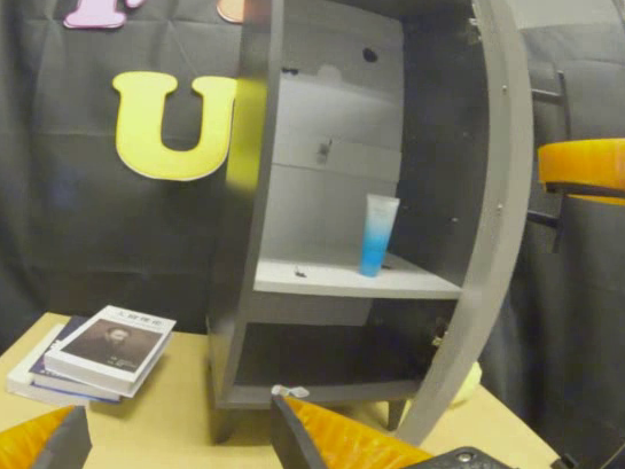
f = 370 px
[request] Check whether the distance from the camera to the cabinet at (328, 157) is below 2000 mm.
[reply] Yes.
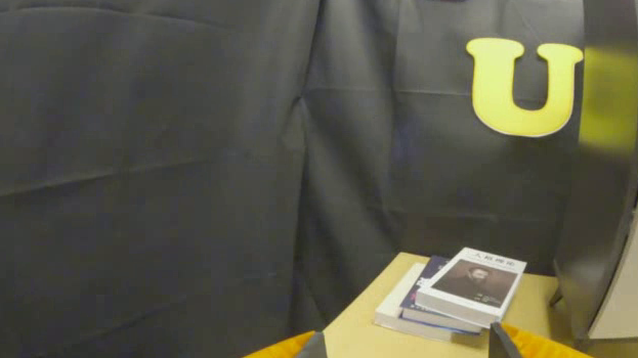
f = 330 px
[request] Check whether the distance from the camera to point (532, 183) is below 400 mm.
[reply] No.
